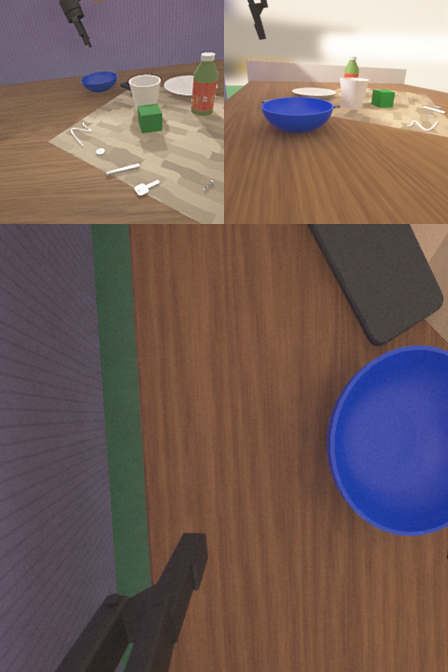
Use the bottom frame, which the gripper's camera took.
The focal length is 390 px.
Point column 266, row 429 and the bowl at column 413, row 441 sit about 127 mm from each other.
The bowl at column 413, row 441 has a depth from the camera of 311 mm.
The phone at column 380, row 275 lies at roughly 292 mm from the camera.
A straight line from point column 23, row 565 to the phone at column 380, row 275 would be 426 mm long.
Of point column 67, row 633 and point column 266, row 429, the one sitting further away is point column 67, row 633.
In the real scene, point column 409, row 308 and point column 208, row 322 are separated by 162 mm, point to point.
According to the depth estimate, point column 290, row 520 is 309 mm from the camera.
